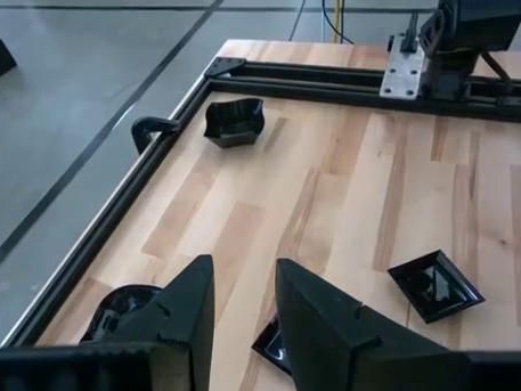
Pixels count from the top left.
Input: A hand reaching in from which edge of the photo is more likely to knock the rounded plate seen at (120, 310), right or left?
Output: left
Input: The rounded plate seen at (120, 310) would end up on which side, left or right, if the picture were turned through 360°?
Output: left
